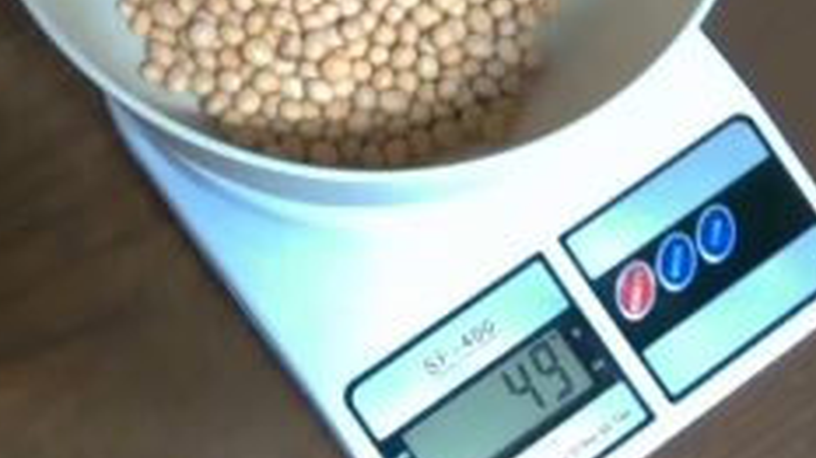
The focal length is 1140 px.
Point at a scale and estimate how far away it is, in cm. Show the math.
Position in the image: (513, 326)
Opposite edges: (280, 355), (710, 47)
Span in pixels = √((710 − 280)² + (355 − 47)²) = 529 px
True span ≈ 15.0 cm
Distance = focal length × true span ÷ span in pixels = 1140 × 15.0 ÷ 529 = 32.3 cm
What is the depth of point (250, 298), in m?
0.301
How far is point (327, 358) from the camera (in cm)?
29.9
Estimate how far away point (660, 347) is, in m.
0.312
